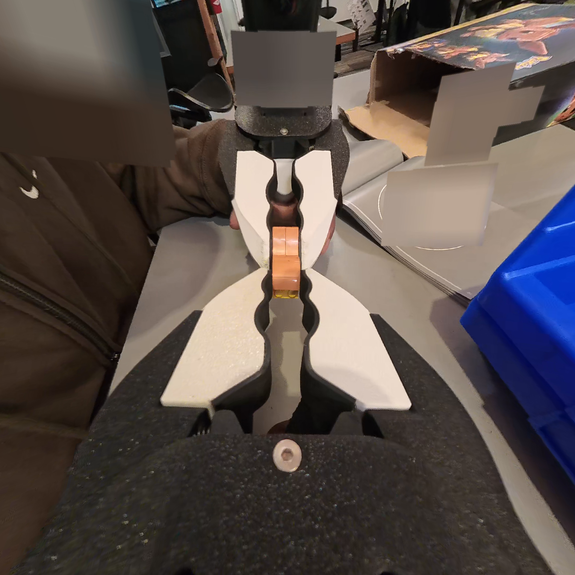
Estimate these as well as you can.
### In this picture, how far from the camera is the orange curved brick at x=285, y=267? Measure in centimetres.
approximately 13.8 cm

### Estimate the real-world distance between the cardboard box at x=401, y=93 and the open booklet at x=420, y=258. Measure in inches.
approximately 17.1 in

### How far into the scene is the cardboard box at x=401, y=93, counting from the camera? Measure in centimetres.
approximately 47.2 cm

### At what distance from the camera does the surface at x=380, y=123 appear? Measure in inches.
approximately 16.3 in

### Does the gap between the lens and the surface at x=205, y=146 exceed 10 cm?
yes

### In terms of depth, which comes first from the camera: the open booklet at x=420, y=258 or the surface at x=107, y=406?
the surface at x=107, y=406

